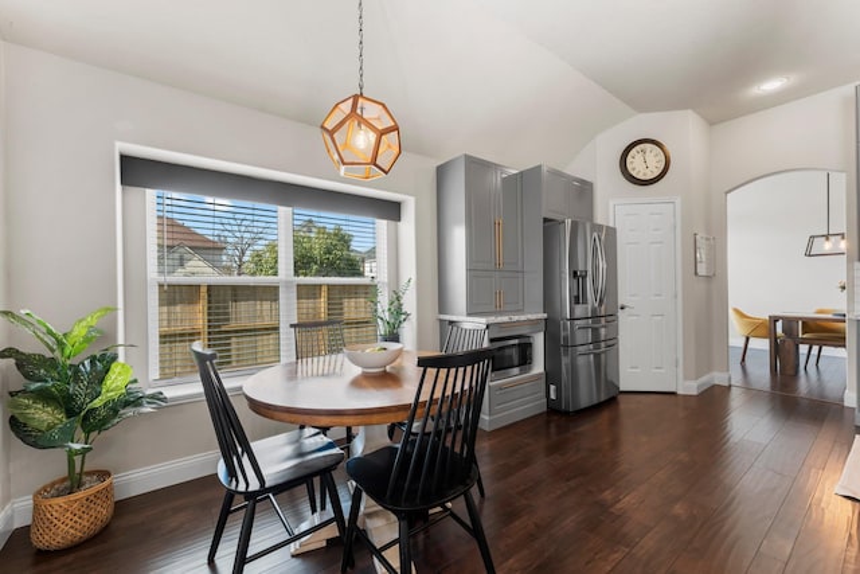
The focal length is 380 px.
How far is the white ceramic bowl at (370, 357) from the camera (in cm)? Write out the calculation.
Edge pixels: (345, 354), (403, 350)
Physical size ~ 29.9 cm
Apparent size = sqrt((403 - 345)**2 + (354 - 350)**2) = 58 px
Depth = focal length * physical size / apparent size = 380 * 29.9 / 58 = 195.9 cm
